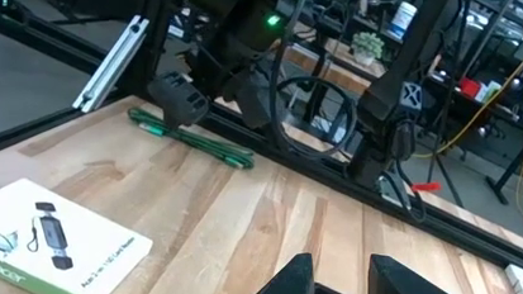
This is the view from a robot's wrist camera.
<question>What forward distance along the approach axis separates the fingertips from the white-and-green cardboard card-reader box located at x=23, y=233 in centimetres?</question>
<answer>approximately 16.5 centimetres</answer>
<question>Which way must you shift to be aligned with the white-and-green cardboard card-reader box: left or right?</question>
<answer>left</answer>
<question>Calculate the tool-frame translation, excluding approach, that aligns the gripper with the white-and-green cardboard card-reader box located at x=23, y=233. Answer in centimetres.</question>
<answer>left 21.2 centimetres; down 6.5 centimetres</answer>
